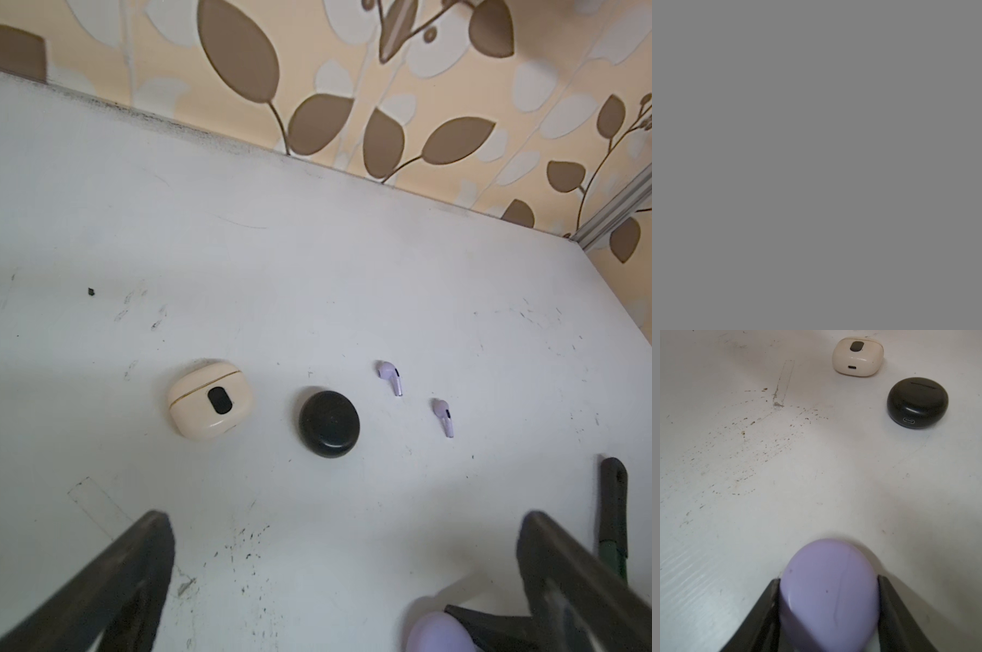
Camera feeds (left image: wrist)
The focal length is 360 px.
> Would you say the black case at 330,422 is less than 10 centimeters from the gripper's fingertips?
No
